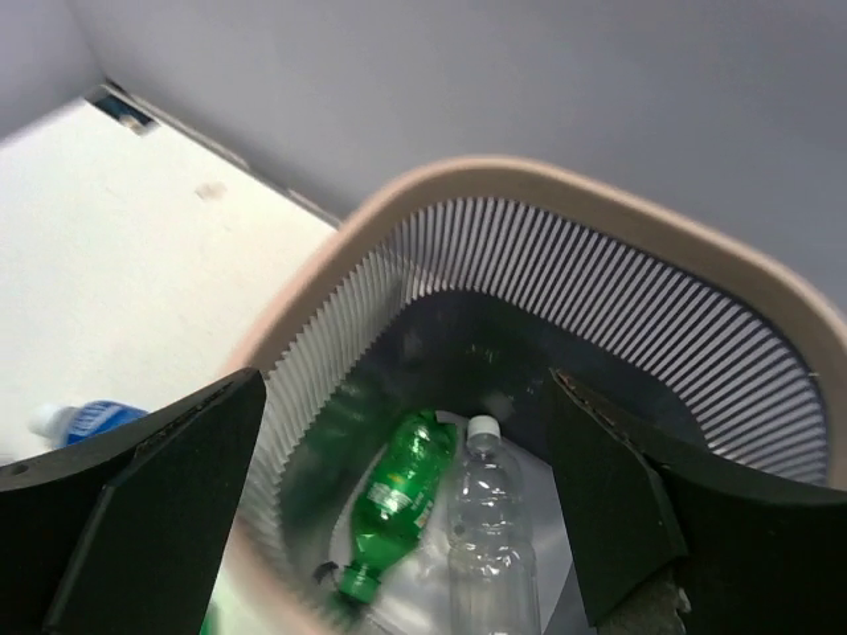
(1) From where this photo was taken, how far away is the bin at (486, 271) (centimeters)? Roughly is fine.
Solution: I'd say 34 cm.
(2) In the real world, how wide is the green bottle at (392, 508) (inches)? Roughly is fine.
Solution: Looks like 2 in.
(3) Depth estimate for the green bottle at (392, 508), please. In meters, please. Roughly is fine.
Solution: About 0.41 m.
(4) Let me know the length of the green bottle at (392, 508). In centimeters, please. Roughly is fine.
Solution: About 16 cm.
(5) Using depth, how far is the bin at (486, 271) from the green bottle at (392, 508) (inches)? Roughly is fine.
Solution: It's about 8 in.
